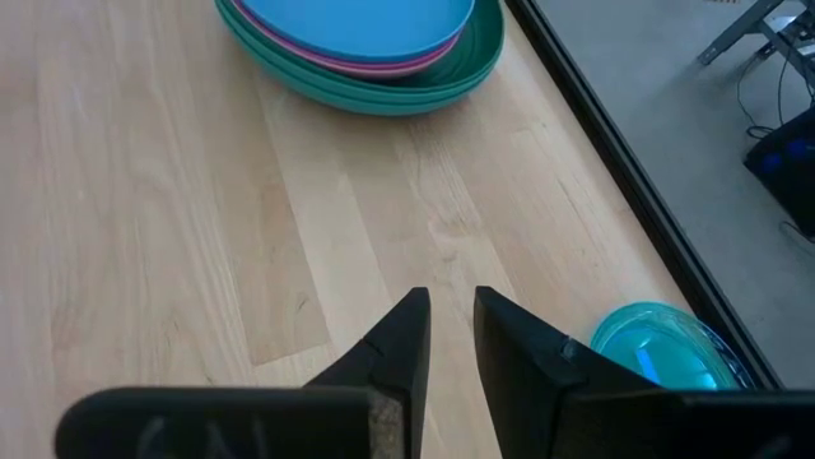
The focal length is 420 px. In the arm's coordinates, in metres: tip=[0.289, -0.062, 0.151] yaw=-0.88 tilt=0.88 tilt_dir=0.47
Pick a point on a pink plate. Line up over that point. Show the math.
Pink plate: pixel (395, 69)
Going straight down, the gripper lands at: (356, 389)
Error right in the picture ≈ 0.005 m
Error up in the picture ≈ 0.207 m
Picture right, in the arm's axes = (cos(yaw), sin(yaw)) = (cos(-0.88), sin(-0.88)) = (0.637, -0.771)
Picture up, in the arm's axes = (-sin(yaw), cos(yaw)) = (0.771, 0.637)
Move = error right × picture right + error up × picture up = 0.005 × (0.637, -0.771) + 0.207 × (0.771, 0.637) = (0.163, 0.128) m
Goal = tip + move = (0.289, -0.062) + (0.163, 0.128) = (0.452, 0.066) m
Distance to move = √(0.163² + 0.128²) = 0.207 m
Lined up before moving (within 0.02 m)? 0.207 ≥ 0.02, so no
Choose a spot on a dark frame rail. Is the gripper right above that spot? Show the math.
Dark frame rail: pixel (701, 288)
Going straight down, the gripper lands at: (356, 389)
Error right in the picture ≈ 0.284 m
Error up in the picture ≈ 0.087 m
Picture right, in the arm's axes = (cos(yaw), sin(yaw)) = (cos(-0.88), sin(-0.88)) = (0.637, -0.771)
Picture up, in the arm's axes = (-sin(yaw), cos(yaw)) = (0.771, 0.637)
Move = error right × picture right + error up × picture up = 0.284 × (0.637, -0.771) + 0.087 × (0.771, 0.637) = (0.248, -0.164) m
Goal = tip + move = (0.289, -0.062) + (0.248, -0.164) = (0.537, -0.226) m
Distance to move = √(0.248² + (-0.164)²) = 0.297 m
Lined up (within 0.02 m)? 0.297 ≥ 0.02, so no
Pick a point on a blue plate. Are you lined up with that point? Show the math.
Blue plate: pixel (361, 31)
Going straight down, the gripper lands at: (356, 389)
Error right in the picture ≈ -0.021 m
Error up in the picture ≈ 0.256 m
Picture right, in the arm's axes = (cos(yaw), sin(yaw)) = (cos(-0.88), sin(-0.88)) = (0.637, -0.771)
Picture up, in the arm's axes = (-sin(yaw), cos(yaw)) = (0.771, 0.637)
Move = error right × picture right + error up × picture up = -0.021 × (0.637, -0.771) + 0.256 × (0.771, 0.637) = (0.184, 0.179) m
Goal = tip + move = (0.289, -0.062) + (0.184, 0.179) = (0.473, 0.117) m
Distance to move = √(0.184² + 0.179²) = 0.257 m
Lined up (within 0.02 m)? 0.257 ≥ 0.02, so no
